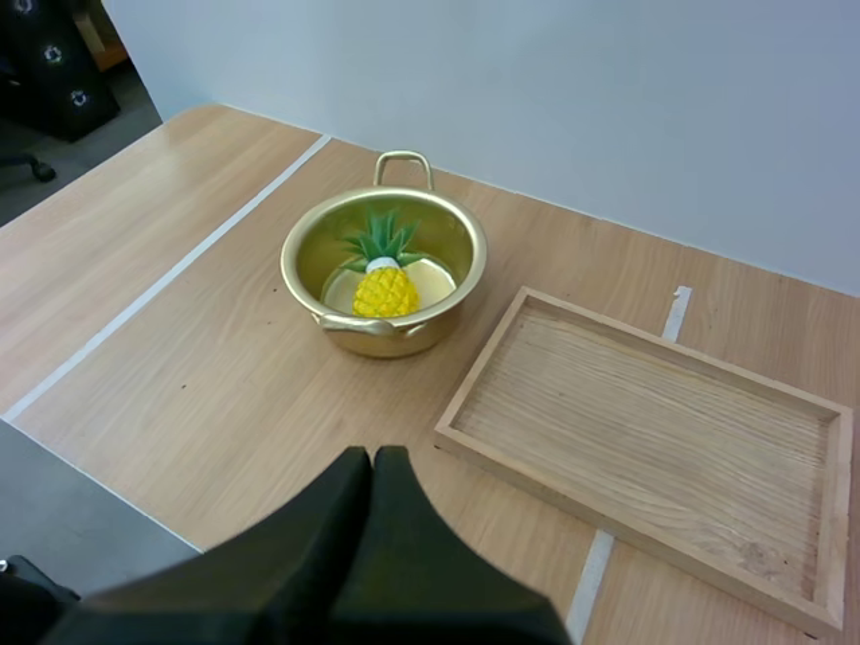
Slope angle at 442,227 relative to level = 82 degrees
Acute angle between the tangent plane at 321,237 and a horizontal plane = 79 degrees
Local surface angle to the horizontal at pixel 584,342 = 1 degree
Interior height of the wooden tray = 1.5 centimeters
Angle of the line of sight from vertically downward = 39 degrees
